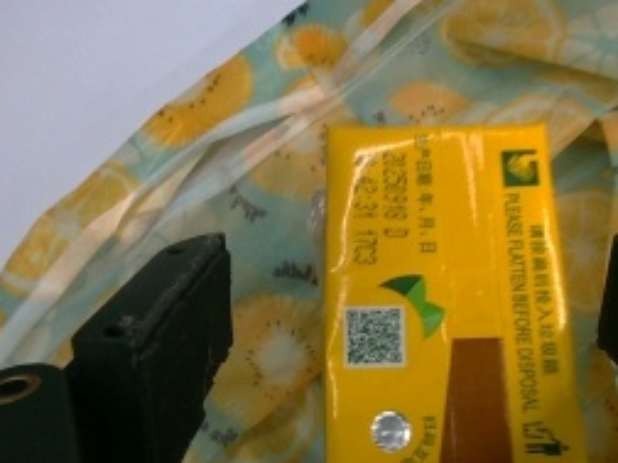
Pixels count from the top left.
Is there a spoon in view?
No, there is no spoon in view.
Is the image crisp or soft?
The image is somewhat soft and low in resolution.
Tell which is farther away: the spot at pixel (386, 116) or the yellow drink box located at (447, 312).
spot at pixel (386, 116)
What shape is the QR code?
The QR code is square.
